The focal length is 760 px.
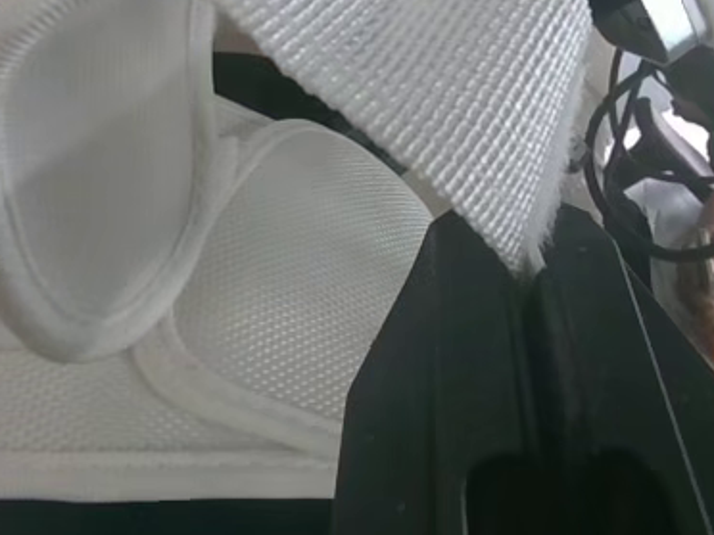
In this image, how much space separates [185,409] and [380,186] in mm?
76

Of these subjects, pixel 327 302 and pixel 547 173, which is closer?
pixel 547 173

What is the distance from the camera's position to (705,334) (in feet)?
3.168

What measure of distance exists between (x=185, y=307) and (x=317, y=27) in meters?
0.072

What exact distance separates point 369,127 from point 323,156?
10.8 cm

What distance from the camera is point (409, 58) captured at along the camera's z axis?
72 millimetres

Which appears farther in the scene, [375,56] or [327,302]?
[327,302]

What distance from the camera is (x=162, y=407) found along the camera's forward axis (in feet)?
0.413

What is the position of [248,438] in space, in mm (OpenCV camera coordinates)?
(-17, 28, 130)

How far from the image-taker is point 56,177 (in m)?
0.095

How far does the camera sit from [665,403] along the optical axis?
0.060 metres

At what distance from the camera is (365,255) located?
0.157 m

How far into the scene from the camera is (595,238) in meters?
0.074

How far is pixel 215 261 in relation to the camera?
0.457ft

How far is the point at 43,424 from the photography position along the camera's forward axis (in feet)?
0.411

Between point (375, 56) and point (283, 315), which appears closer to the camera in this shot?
point (375, 56)

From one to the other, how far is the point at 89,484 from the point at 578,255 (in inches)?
3.45

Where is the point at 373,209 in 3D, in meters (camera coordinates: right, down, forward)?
(0.004, -0.013, 0.171)

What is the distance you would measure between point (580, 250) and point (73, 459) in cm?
8.9

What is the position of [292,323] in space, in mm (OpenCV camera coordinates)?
(-11, 9, 136)

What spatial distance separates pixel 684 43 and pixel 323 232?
0.350 feet
